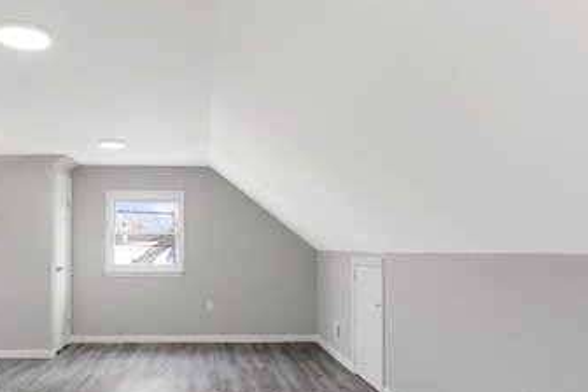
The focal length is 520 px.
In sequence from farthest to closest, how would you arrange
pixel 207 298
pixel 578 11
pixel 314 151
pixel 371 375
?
pixel 207 298 > pixel 371 375 > pixel 314 151 > pixel 578 11

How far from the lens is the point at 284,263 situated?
21.3 ft

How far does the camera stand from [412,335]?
3724 mm

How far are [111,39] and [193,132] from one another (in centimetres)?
199

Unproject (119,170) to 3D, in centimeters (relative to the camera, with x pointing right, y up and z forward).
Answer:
(-216, 31, 623)

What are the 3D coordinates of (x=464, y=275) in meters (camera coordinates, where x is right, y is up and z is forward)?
(0.92, -0.45, 3.05)

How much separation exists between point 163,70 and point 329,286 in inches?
145

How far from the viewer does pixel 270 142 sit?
3.52m

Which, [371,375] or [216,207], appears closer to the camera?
[371,375]

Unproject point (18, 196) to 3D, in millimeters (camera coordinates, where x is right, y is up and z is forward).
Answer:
(-2965, -5, 5240)

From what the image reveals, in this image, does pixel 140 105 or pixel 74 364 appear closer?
pixel 140 105

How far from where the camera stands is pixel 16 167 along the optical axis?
5.25 meters

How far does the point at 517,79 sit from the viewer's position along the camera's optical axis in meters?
1.50

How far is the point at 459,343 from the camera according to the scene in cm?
305

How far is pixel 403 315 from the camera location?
3.89 meters

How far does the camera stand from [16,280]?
16.9 feet

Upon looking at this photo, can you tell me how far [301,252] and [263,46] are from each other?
4512 millimetres

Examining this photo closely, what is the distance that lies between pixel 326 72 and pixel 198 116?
194 centimetres

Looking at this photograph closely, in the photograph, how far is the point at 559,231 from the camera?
83.0 inches

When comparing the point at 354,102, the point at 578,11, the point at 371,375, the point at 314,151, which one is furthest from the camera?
the point at 371,375

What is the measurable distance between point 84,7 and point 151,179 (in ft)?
14.2

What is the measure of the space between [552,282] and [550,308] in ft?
0.36

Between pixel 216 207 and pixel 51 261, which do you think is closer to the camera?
pixel 51 261
